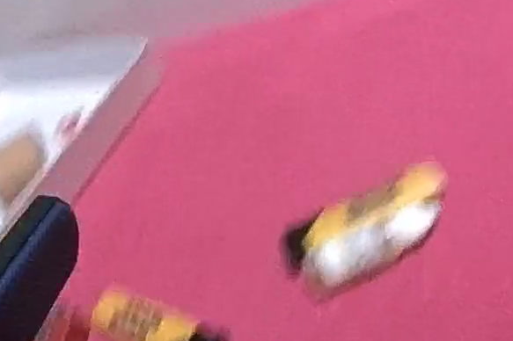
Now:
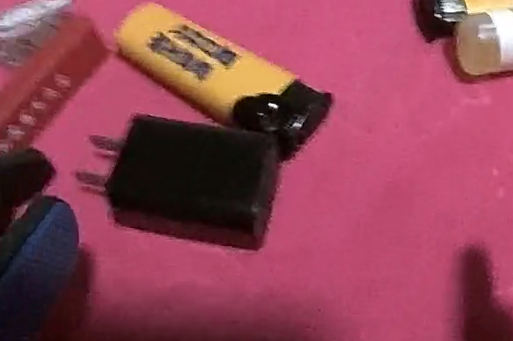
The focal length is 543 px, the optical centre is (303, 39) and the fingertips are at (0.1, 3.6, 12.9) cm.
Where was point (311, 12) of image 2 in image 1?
[214, 265]
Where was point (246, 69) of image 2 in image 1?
[168, 325]
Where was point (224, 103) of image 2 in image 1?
out of view
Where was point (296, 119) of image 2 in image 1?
out of view
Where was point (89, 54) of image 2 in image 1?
[81, 332]
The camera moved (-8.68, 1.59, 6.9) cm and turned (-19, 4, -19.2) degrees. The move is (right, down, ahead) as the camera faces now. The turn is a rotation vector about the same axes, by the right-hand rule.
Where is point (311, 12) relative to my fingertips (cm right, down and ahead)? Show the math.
In image 1: (214, 265)
Lens distortion: too large to triangulate
Estimated depth: about 20.2 cm
Right of the camera = (x - centre x) * depth / focal length = (311 - 303) * 20.2 / 543 = 0.3 cm
Down from the camera = (y - centre y) * depth / focal length = (12 - 39) * 20.2 / 543 = -1.0 cm
Offset = (right, down, depth) - fingertips = (0.3, -1.0, 20.2) - (0.1, 3.6, 12.9) = (0.2, -4.6, 7.3) cm
Between the fingers? no
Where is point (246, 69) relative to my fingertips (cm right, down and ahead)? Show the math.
In image 1: (168, 325)
Lens distortion: too large to triangulate
Estimated depth: about 16.7 cm
Right of the camera = (x - centre x) * depth / focal length = (246 - 303) * 16.7 / 543 = -1.8 cm
Down from the camera = (y - centre y) * depth / focal length = (69 - 39) * 16.7 / 543 = 0.9 cm
Offset = (right, down, depth) - fingertips = (-1.8, 0.9, 16.7) - (0.1, 3.6, 12.9) = (-1.9, -2.7, 3.8) cm
Between the fingers? no
